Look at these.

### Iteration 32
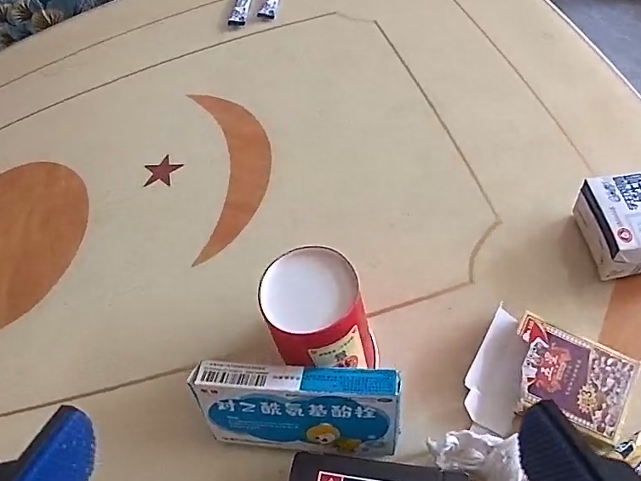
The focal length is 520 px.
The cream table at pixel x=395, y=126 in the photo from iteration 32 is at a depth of four hundred thirty-five millimetres.

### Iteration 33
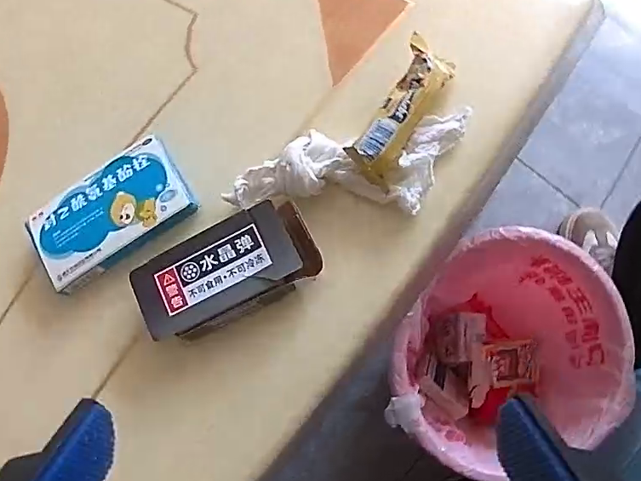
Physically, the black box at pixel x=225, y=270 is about one hundred twelve millimetres in length.
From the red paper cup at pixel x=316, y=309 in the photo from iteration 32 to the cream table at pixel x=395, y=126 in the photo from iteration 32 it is two hundred thirty-four millimetres.
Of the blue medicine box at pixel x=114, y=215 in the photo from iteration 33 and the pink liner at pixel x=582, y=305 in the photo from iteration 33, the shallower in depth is the blue medicine box.
